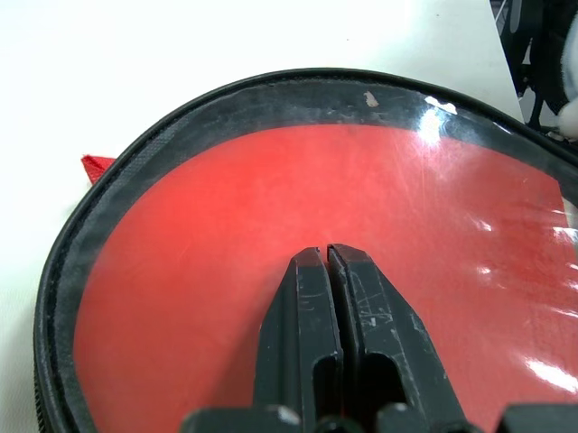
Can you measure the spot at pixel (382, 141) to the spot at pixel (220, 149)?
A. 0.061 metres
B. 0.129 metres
A.

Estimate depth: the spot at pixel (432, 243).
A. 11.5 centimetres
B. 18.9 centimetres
A.

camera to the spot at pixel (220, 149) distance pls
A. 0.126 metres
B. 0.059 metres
A.

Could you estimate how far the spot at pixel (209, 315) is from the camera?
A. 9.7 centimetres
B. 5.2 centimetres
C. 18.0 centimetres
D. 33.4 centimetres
A.

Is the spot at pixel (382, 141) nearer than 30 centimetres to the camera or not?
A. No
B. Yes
B.

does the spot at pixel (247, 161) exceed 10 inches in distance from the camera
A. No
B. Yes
A.

